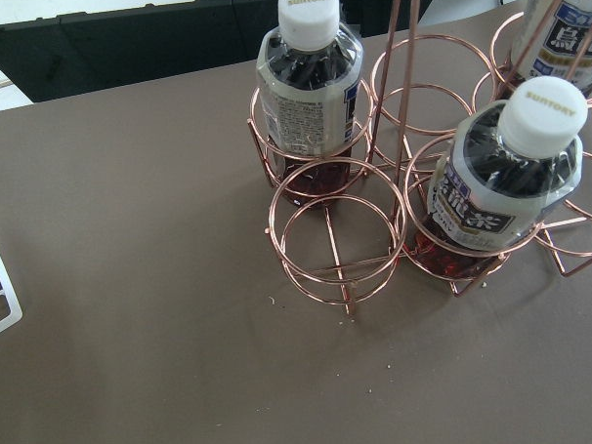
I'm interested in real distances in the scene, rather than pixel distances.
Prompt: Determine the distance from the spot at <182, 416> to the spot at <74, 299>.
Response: About 144 millimetres apart.

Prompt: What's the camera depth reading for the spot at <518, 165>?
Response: I'd estimate 208 millimetres.

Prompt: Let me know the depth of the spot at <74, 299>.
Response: The depth is 404 millimetres.

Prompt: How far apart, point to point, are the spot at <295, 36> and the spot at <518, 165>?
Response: 125 millimetres

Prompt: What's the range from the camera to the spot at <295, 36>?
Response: The camera is 232 millimetres from the spot at <295, 36>.

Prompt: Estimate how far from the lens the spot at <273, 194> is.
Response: Looks like 424 millimetres.

